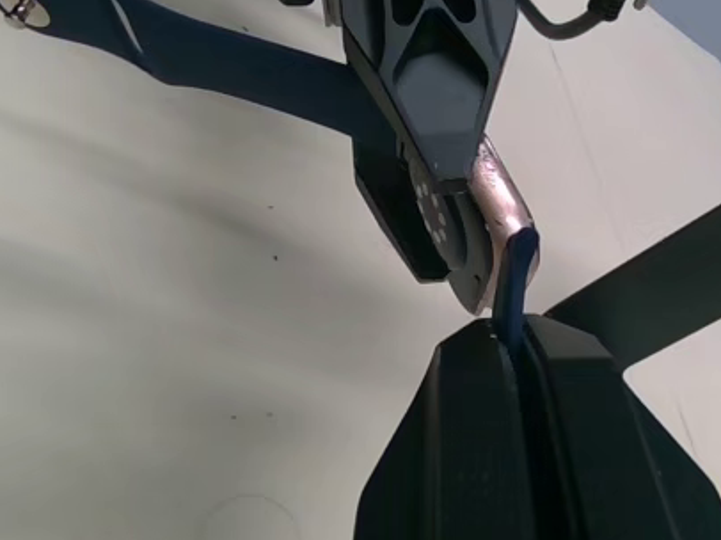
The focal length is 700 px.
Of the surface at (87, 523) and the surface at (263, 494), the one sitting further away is the surface at (263, 494).
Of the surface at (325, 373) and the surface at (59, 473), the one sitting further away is the surface at (325, 373).
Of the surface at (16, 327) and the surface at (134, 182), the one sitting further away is the surface at (134, 182).
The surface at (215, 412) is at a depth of 19.3 cm.
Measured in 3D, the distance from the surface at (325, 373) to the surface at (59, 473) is 8.1 cm.
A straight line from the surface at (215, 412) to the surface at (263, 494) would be 2.5 cm long.
